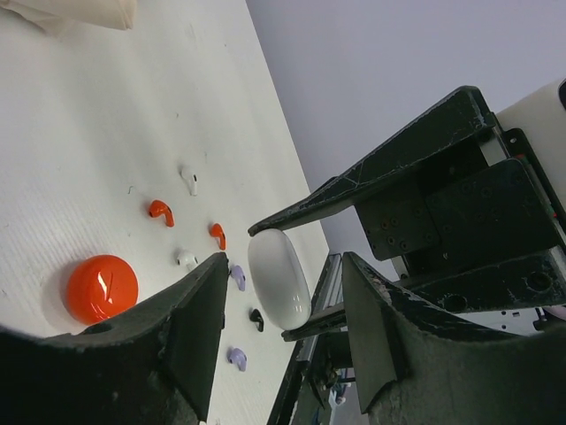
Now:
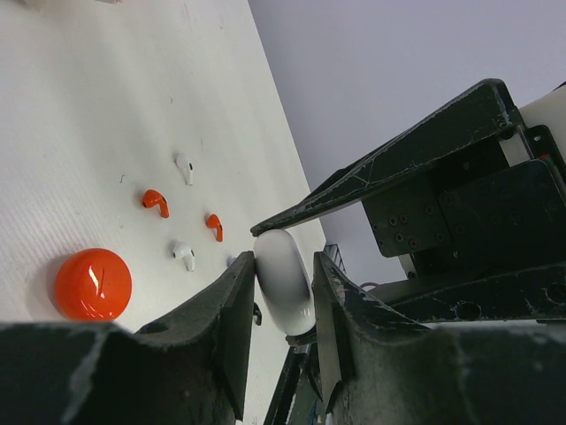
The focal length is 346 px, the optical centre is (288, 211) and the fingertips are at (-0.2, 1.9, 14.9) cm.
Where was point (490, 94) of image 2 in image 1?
[466, 99]
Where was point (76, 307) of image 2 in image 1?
[86, 310]
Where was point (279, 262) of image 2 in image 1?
[273, 261]
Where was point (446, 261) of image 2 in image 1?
[436, 262]
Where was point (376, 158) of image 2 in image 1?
[365, 161]
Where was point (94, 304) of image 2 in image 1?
[102, 307]
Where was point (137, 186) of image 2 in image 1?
[144, 196]
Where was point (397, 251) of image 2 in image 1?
[390, 254]
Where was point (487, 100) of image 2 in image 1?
[464, 105]
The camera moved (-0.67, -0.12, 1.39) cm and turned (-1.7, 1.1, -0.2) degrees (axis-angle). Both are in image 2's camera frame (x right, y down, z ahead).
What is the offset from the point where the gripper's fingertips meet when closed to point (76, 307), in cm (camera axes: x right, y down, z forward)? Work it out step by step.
Match in image 1: (86, 310)
Lens distortion: small
Corrected for the turn = (86, 310) rotated by (1.7, -1.1, 0.2) degrees = (78, 299)
Disparity in y = 299 - 307 = -8 px, too small to triangulate
Depth by eye ~ 19.8 cm
Right of the camera ~ -12.3 cm
Down from the camera ~ 5.6 cm
Offset = (right, down, depth) - fingertips = (-12.3, 5.6, 19.8) - (-0.2, 1.9, 14.9) = (-12.1, 3.7, 4.9) cm
Between the fingers? no
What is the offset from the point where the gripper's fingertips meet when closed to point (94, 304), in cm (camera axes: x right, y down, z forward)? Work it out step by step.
Match in image 1: (102, 307)
Lens distortion: small
Corrected for the turn = (102, 307) rotated by (1.7, -1.1, 0.2) degrees = (95, 296)
Disparity in y = 296 - 304 = -8 px, too small to triangulate
Depth by eye ~ 20.4 cm
Right of the camera ~ -11.6 cm
Down from the camera ~ 5.5 cm
Offset = (right, down, depth) - fingertips = (-11.6, 5.5, 20.4) - (-0.2, 1.9, 14.9) = (-11.4, 3.6, 5.5) cm
Between the fingers? no
